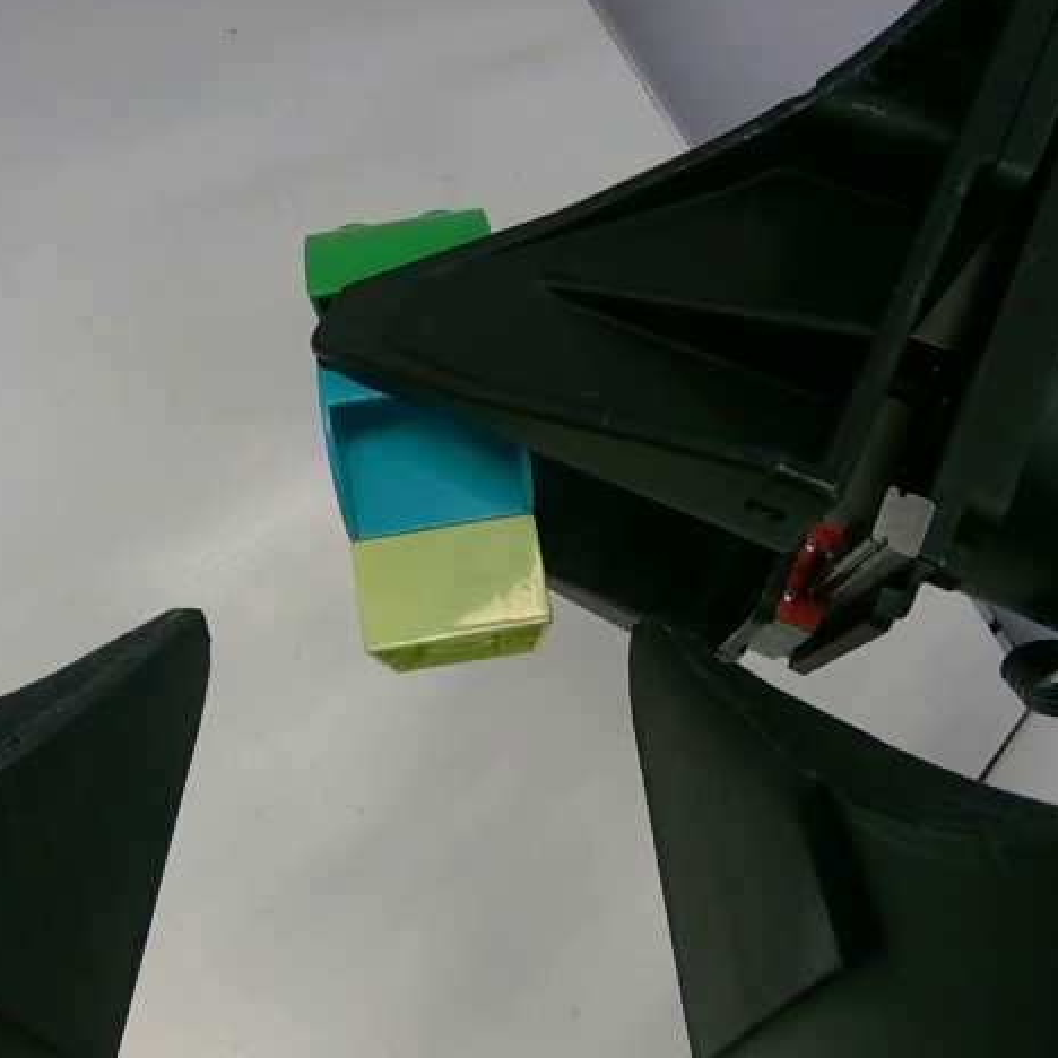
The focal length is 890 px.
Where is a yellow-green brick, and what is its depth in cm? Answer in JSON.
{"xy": [451, 595], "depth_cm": 14.4}
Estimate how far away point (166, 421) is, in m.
0.372
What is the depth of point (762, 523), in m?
0.116
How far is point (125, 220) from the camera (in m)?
0.388
